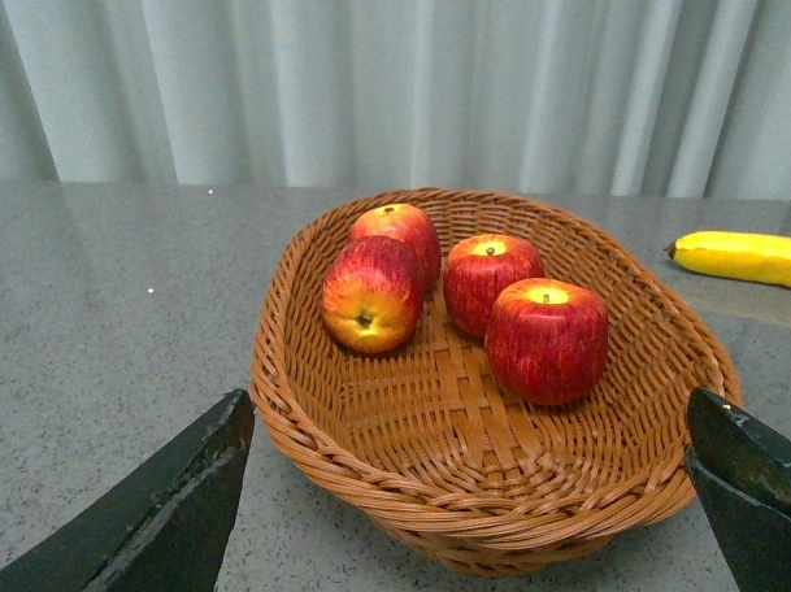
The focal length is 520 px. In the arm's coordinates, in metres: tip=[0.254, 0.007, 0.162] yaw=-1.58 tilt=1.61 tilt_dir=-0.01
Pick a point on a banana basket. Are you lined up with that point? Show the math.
Banana basket: at (498, 484)
Spot straight below the gripper: below the picture
Error right in the picture ≈ 0.035 m
Error up in the picture ≈ 0.100 m
Picture right, in the arm's axes = (cos(yaw), sin(yaw)) = (cos(-1.58), sin(-1.58)) = (-0.009, -1.000)
Picture up, in the arm's axes = (-sin(yaw), cos(yaw)) = (1.000, -0.009)
Move = error right * picture right + error up * picture up = 0.035 * (-0.009, -1.000) + 0.100 * (1.000, -0.009) = (0.100, -0.036) m
New position = tip + move = (0.254, 0.007) + (0.100, -0.036) = (0.354, -0.029) m
Distance to move = sqrt(0.100^2 + (-0.036)^2) = 0.106 m
Lined up (within 0.02 m)? 0.106 >= 0.02, so no
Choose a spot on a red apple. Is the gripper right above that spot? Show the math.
Red apple: at (373, 281)
Spot straight below the gripper: below the picture
Error right in the picture ≈ -0.032 m
Error up in the picture ≈ 0.197 m
Picture right, in the arm's axes = (cos(yaw), sin(yaw)) = (cos(-1.58), sin(-1.58)) = (-0.009, -1.000)
Picture up, in the arm's axes = (-sin(yaw), cos(yaw)) = (1.000, -0.009)
Move = error right * picture right + error up * picture up = -0.032 * (-0.009, -1.000) + 0.197 * (1.000, -0.009) = (0.197, 0.030) m
New position = tip + move = (0.254, 0.007) + (0.197, 0.030) = (0.451, 0.037) m
Distance to move = sqrt(0.197^2 + 0.030^2) = 0.199 m
Lined up (within 0.02 m)? 0.199 >= 0.02, so no
